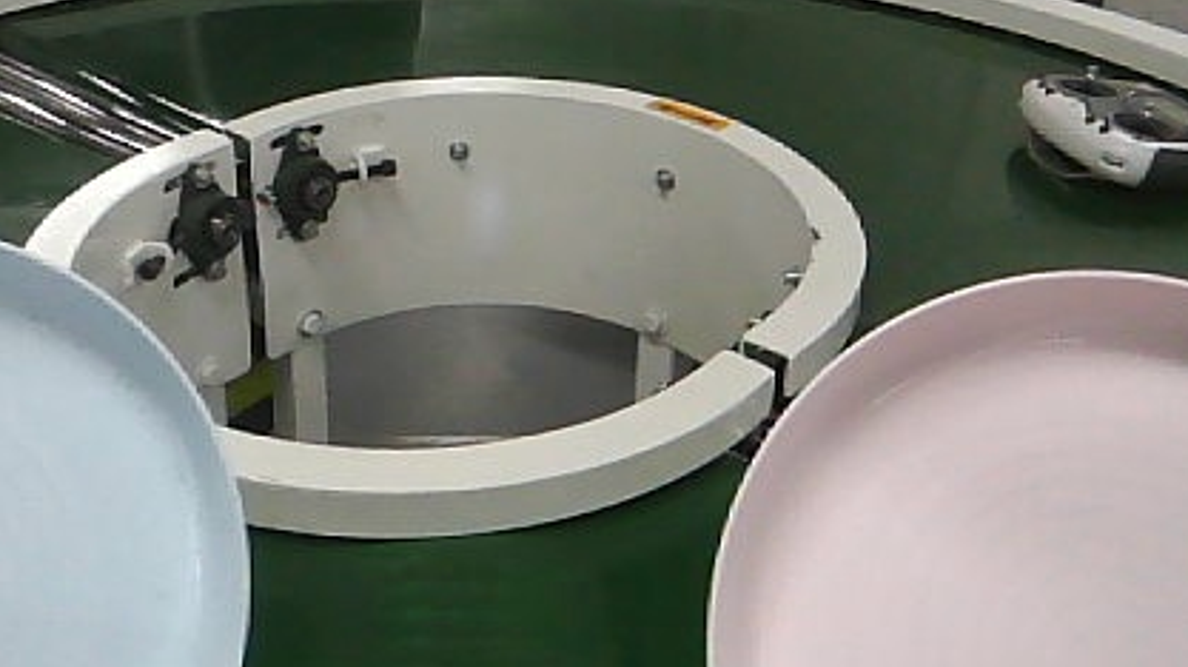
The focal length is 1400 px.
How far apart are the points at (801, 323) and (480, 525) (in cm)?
27.2
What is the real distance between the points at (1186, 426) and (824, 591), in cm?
9.7
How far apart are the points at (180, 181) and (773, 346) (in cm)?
51.6
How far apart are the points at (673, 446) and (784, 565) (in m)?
0.469
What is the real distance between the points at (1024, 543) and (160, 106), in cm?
116.5
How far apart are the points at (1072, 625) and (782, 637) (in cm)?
6.8
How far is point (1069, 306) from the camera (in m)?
0.352
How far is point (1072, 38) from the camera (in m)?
1.509
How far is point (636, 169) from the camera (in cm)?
128.8
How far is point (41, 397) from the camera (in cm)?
36.4
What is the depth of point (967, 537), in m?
0.346
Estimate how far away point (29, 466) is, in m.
0.358
